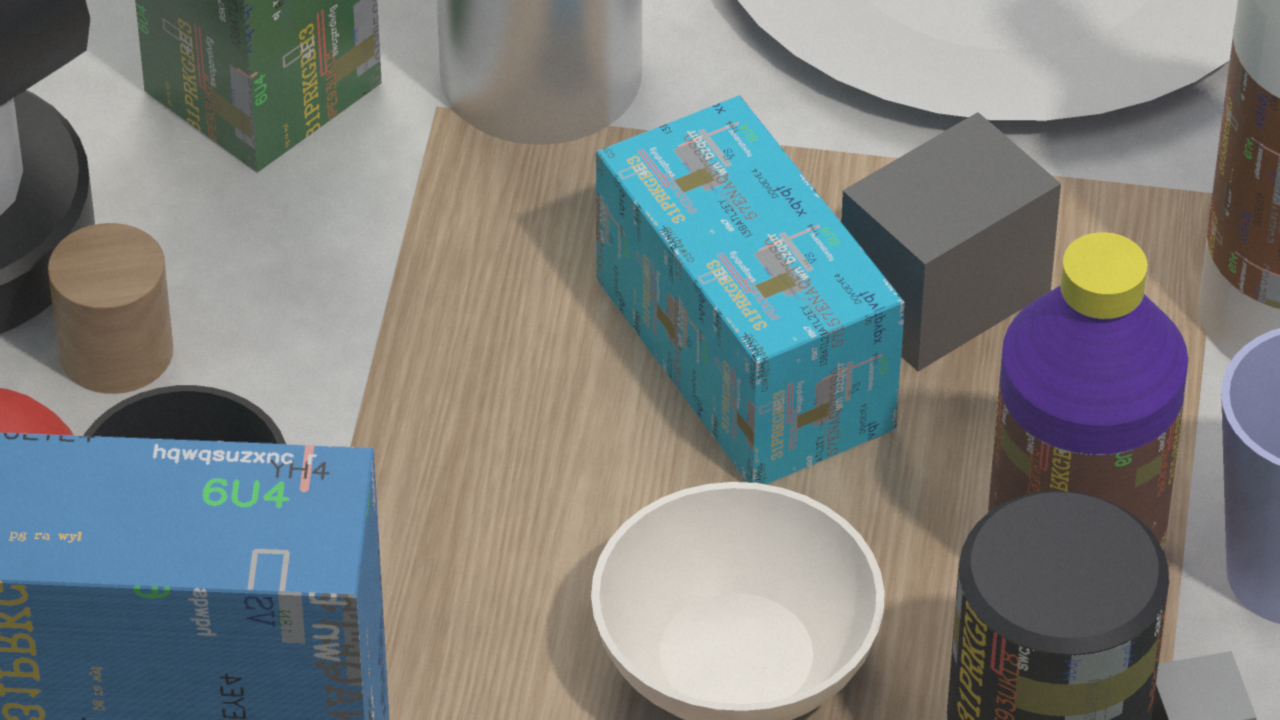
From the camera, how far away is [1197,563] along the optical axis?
1869 millimetres

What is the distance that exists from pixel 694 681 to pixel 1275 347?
248mm

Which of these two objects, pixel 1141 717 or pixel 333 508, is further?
pixel 1141 717

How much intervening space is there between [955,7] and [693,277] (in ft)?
0.84

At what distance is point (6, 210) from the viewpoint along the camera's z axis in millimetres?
1942

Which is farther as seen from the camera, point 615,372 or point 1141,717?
point 615,372

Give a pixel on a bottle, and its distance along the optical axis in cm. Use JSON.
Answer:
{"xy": [1092, 388], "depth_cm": 176.2}

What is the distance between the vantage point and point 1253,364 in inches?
71.37

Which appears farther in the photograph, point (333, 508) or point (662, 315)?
point (662, 315)

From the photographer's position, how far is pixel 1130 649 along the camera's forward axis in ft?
5.62

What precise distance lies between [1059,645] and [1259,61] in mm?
254

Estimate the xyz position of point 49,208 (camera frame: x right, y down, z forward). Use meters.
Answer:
(-0.233, -0.060, 1.943)

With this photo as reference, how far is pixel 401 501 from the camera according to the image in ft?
6.19

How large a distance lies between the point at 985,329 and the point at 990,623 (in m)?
0.26

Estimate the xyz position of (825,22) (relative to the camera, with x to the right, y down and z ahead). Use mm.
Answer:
(77, -140, 2046)

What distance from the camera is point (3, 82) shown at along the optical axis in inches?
73.82

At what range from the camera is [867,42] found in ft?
6.69

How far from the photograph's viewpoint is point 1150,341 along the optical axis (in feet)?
5.79

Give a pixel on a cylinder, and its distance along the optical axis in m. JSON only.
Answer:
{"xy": [111, 308], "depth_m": 1.887}
